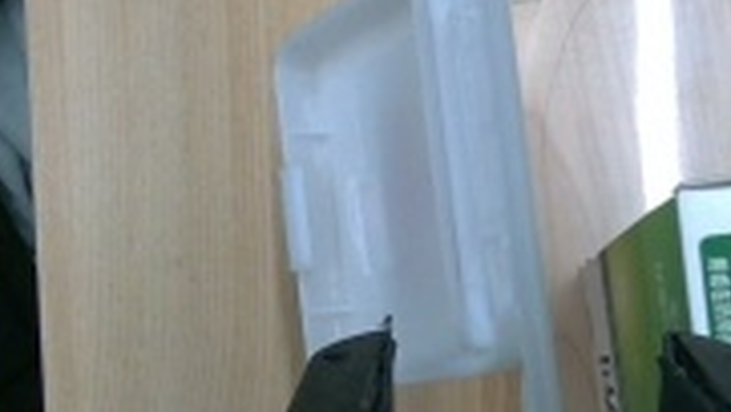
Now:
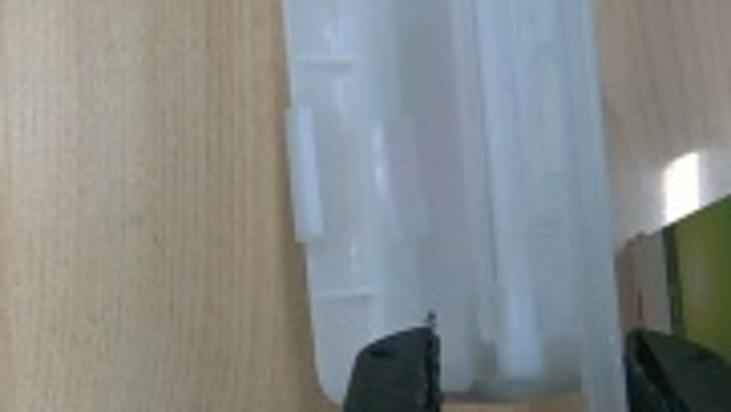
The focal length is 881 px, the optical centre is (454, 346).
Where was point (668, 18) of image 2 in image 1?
[605, 87]
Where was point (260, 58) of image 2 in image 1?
[275, 129]
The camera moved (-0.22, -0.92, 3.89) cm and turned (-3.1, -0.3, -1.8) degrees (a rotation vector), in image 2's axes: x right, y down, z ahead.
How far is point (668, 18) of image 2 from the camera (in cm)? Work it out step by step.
Match in image 1: (605, 87)
Lens distortion: small
Without the rotation = (605, 87) rotated by (3.1, 0.3, 1.8) degrees = (621, 39)
Shift in x = 621 - 668 = -47 px
Pixels from centre = 621 - 454 = 167 px
Depth = (focal length * move right - pixels from centre * move ahead) / shift = (881 * (-0.22) - 167 * 3.89) / (-47) = (-193.82 - 649.63) / (-47) = -843.45 / (-47) = 17.9 cm
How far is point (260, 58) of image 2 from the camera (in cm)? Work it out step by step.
Match in image 1: (275, 129)
Lens distortion: small
Without the rotation = (275, 129) rotated by (3.1, 0.3, 1.8) degrees = (285, 72)
Shift in x = 285 - 260 = 25 px
Pixels from centre = 285 - 454 = -169 px
Depth = (focal length * move right - pixels from centre * move ahead) / shift = (881 * (-0.22) - (-169) * 3.89) / 25 = (-193.82 - (-657.41)) / 25 = 463.59 / 25 = 18.5 cm
